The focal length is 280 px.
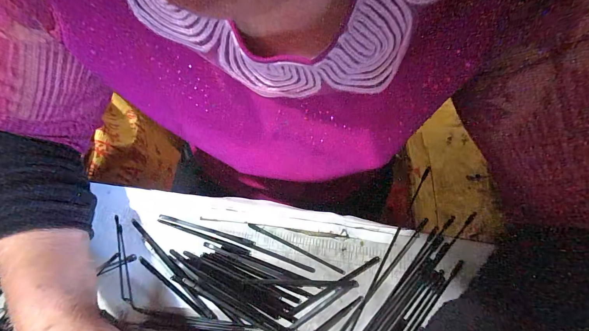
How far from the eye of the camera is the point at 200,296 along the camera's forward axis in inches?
9.80

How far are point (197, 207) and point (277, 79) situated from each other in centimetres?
15.1

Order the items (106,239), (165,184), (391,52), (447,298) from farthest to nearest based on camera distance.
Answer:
(165,184)
(106,239)
(447,298)
(391,52)

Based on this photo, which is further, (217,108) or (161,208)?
(161,208)

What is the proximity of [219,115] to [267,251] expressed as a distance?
138 millimetres

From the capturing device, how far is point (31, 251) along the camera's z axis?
0.634ft

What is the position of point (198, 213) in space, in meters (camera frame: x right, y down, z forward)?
(-0.097, 0.048, 0.279)

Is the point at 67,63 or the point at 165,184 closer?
the point at 67,63

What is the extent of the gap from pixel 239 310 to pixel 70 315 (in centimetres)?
12.2

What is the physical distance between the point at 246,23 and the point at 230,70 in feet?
0.125

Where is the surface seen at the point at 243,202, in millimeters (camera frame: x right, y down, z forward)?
(-52, 38, 281)

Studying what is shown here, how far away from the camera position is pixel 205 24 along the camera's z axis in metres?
0.199

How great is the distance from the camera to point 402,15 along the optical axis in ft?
0.554

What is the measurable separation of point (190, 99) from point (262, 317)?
0.206 metres

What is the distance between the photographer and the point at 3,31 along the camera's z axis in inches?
7.70

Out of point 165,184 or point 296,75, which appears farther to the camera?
point 165,184

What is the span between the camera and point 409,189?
28.6cm

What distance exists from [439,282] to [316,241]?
113mm

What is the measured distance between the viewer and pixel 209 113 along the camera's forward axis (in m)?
0.263

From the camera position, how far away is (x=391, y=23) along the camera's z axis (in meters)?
0.175

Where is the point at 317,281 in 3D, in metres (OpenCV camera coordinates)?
(0.021, 0.106, 0.251)

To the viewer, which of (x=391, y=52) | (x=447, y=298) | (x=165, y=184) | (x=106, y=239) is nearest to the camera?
(x=391, y=52)

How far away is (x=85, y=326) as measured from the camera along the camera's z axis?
168 mm
